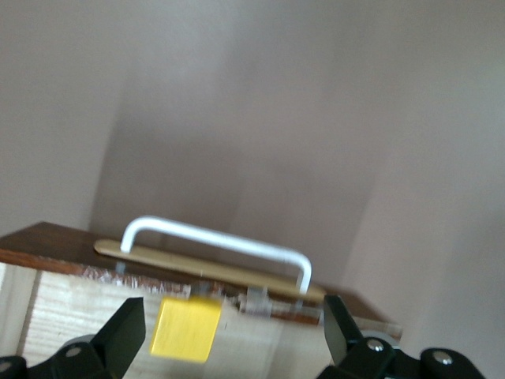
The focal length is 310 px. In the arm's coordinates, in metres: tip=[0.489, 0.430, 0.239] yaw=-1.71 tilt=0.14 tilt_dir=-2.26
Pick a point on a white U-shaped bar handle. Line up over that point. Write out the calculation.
White U-shaped bar handle: at (248, 246)
Spot straight below the gripper: (226, 240)
Gap right in the picture ≈ 0.018 m
Gap up in the picture ≈ -0.007 m
Picture right, in the arm's axes = (cos(yaw), sin(yaw)) = (cos(-1.71), sin(-1.71)) = (-0.139, -0.990)
Picture up, in the arm's axes = (-sin(yaw), cos(yaw)) = (0.990, -0.139)
Move = gap right * picture right + gap up * picture up = 0.018 * (-0.139, -0.990) + (-0.007) * (0.990, -0.139) = (-0.009, -0.017) m
Target = tip + move = (0.489, 0.430) + (-0.009, -0.017) = (0.480, 0.413) m
Length of the move = sqrt((-0.009)^2 + (-0.017)^2) = 0.019 m
Lined up to begin with (within 0.02 m)? 0.019 < 0.02, so yes
